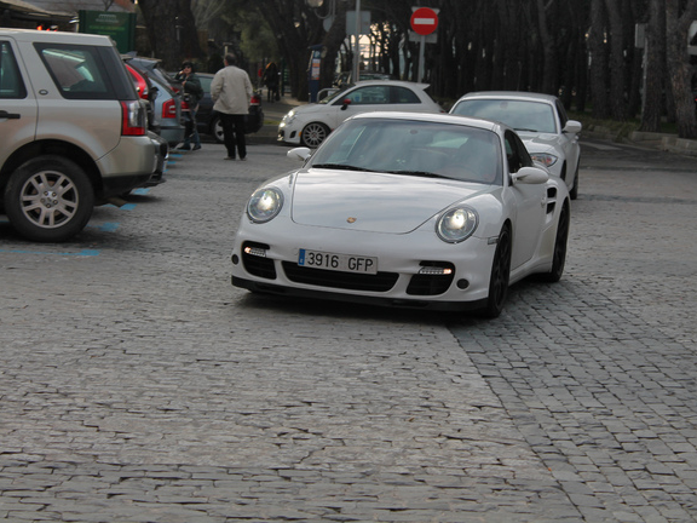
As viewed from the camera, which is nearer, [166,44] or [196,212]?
[196,212]

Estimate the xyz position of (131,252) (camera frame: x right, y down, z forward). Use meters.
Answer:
(-1.84, -0.08, 10.49)

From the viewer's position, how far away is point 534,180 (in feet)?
28.6

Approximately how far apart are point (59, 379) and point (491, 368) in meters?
2.28

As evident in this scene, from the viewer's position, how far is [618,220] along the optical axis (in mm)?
15055

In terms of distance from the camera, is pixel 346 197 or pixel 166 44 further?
pixel 166 44

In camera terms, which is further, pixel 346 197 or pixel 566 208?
pixel 566 208

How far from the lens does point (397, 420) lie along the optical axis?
5400 mm

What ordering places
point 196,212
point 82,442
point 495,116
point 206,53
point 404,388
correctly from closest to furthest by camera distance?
point 82,442
point 404,388
point 196,212
point 495,116
point 206,53

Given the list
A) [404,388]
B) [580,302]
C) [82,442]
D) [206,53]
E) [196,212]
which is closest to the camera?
[82,442]

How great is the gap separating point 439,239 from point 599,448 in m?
2.71

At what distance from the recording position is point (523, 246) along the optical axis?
896 centimetres

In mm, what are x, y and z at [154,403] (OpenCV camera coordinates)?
(-861, 631, 5488)

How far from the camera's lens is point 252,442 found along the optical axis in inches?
196

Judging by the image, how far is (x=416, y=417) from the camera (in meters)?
5.49

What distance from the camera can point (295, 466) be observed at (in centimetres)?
469

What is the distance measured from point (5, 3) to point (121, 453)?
3424 centimetres

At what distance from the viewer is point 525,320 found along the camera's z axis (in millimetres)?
8334

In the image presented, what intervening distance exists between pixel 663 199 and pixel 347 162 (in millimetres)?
10561

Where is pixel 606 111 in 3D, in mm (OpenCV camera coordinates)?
(8396, -4857, 40292)

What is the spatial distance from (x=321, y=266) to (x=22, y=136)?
3.95 meters

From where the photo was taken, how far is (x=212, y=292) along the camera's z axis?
8.61 metres

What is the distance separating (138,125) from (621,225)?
6267mm
